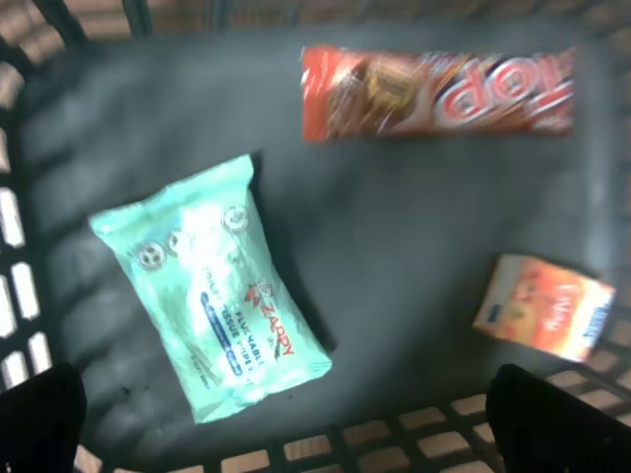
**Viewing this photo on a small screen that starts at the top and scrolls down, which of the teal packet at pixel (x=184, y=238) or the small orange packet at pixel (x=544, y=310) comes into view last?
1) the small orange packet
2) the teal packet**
1)

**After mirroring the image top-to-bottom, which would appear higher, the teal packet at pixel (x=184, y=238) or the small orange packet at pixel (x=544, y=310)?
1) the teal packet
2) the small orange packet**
2)

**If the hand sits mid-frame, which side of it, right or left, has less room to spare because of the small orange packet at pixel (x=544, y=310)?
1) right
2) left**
1)

